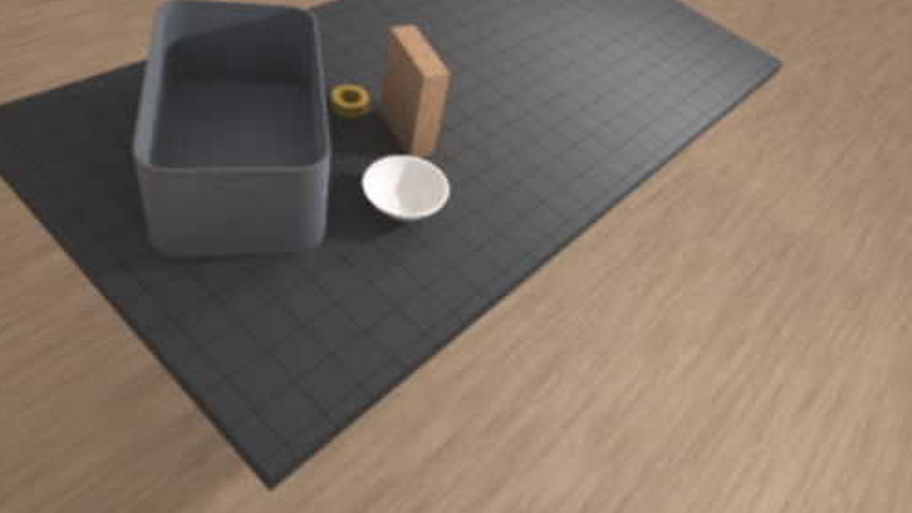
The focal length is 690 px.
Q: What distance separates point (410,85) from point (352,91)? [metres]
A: 0.149
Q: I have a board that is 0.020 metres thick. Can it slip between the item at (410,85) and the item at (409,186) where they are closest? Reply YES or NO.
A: YES
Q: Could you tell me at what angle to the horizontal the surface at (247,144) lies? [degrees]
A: 0
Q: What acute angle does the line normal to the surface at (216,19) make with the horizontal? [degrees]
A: 0
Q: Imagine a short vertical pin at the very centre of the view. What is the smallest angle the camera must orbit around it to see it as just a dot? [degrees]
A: 41
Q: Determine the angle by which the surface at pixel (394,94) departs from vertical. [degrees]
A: 0
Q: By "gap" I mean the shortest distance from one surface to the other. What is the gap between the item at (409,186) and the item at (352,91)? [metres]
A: 0.130
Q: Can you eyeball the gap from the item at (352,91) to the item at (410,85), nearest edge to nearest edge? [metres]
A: 0.018
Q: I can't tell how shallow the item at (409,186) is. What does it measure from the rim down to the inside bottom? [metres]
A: 0.034
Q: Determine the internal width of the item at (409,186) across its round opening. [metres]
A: 0.104
